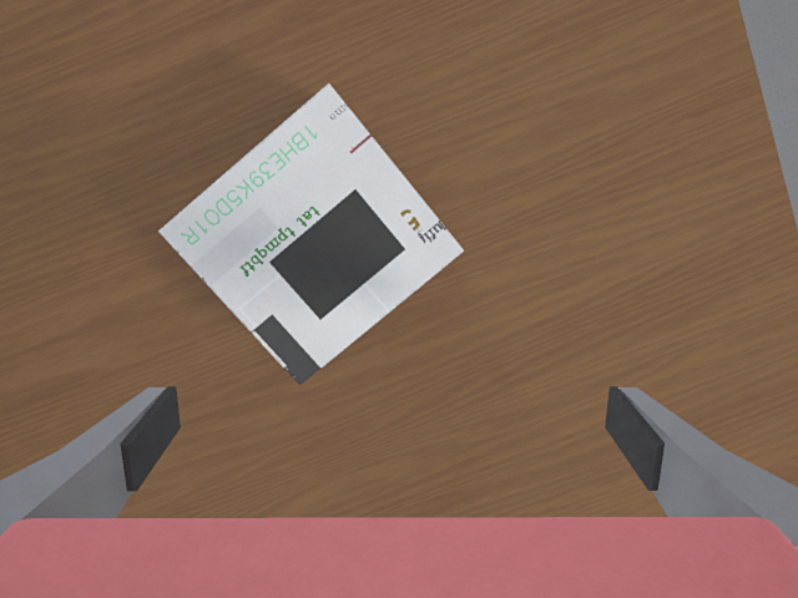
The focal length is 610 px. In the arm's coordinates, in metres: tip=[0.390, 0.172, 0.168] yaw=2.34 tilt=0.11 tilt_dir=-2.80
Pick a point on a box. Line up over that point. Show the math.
Box: at (312, 236)
Spot straight below the gripper: (380, 307)
Error right in the picture ≈ -0.022 m
Error up in the picture ≈ 0.034 m
Picture right, in the arm's axes = (cos(yaw), sin(yaw)) = (cos(2.34), sin(2.34)) = (-0.696, 0.718)
Picture up, in the arm's axes = (-sin(yaw), cos(yaw)) = (-0.718, -0.696)
Move = error right × picture right + error up × picture up = -0.022 × (-0.696, 0.718) + 0.034 × (-0.718, -0.696) = (-0.009, -0.039) m
New position = tip + move = (0.390, 0.172) + (-0.009, -0.039) = (0.381, 0.133) m
Distance to move = √((-0.009)² + (-0.039)²) = 0.040 m
Lined up before the move (within 0.02 m)? 0.040 ≥ 0.02, so no
